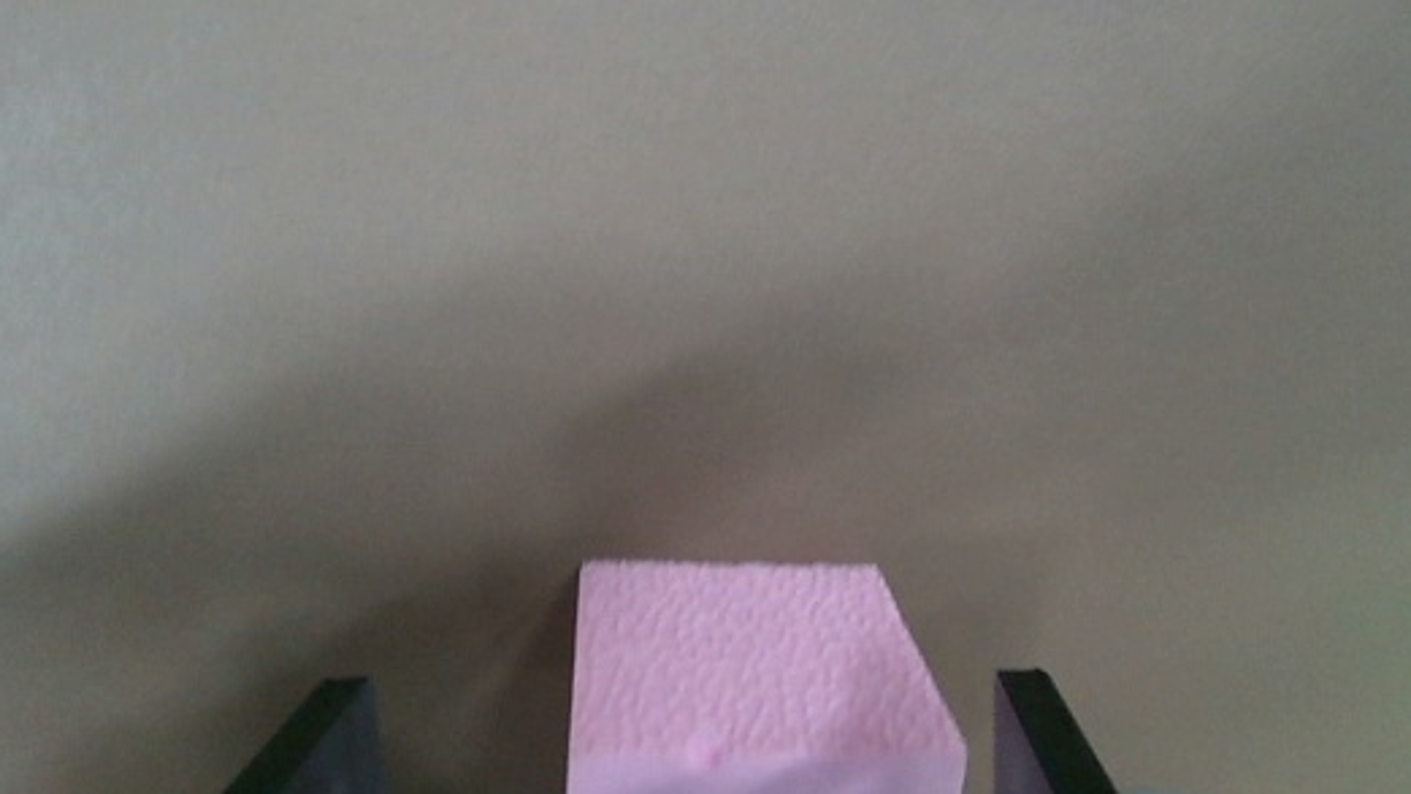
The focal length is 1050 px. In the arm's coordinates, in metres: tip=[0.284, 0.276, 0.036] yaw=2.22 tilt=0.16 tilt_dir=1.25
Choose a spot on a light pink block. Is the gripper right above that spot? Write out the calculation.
Light pink block: at (767, 746)
Where the gripper would land: (689, 676)
Error right in the picture ≈ 0.011 m
Error up in the picture ≈ -0.005 m
Picture right, in the arm's axes = (cos(yaw), sin(yaw)) = (cos(2.22), sin(2.22)) = (-0.605, 0.797)
Picture up, in the arm's axes = (-sin(yaw), cos(yaw)) = (-0.797, -0.605)
Move = error right × picture right + error up × picture up = 0.011 × (-0.605, 0.797) + (-0.005) × (-0.797, -0.605) = (-0.003, 0.012) m
Goal = tip + move = (0.284, 0.276) + (-0.003, 0.012) = (0.281, 0.288) m
Length of the move = √((-0.003)² + 0.012²) = 0.012 m
Lined up (within 0.02 m)? 0.012 < 0.02, so yes
